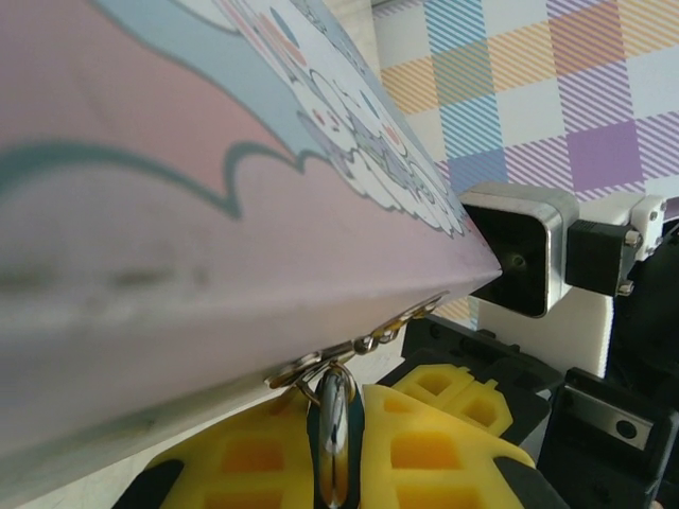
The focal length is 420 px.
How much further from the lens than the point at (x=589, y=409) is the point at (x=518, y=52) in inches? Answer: 19.6
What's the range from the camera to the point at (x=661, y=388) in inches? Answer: 7.2
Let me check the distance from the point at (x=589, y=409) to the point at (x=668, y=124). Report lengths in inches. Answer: 24.6
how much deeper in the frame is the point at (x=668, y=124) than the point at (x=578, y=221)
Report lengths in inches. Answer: 17.4
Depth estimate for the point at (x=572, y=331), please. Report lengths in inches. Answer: 5.9
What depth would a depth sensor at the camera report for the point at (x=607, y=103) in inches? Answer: 23.7
